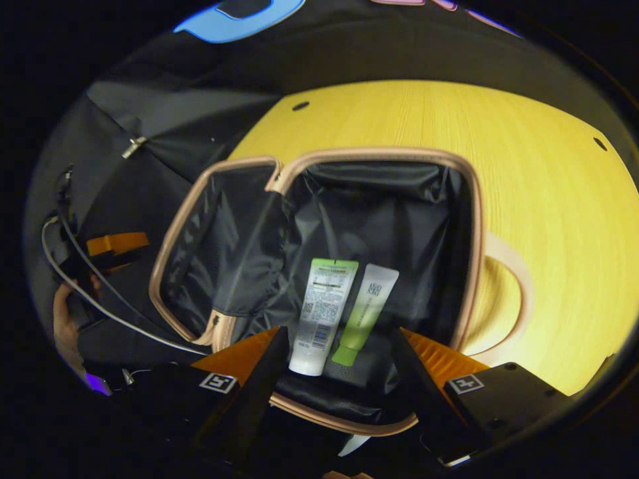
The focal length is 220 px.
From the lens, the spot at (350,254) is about 239 millimetres away.
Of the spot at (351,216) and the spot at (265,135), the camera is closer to the spot at (351,216).
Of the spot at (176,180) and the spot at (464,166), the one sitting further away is the spot at (176,180).
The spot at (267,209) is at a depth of 234 millimetres.
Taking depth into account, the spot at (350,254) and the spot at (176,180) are 776 millimetres apart.
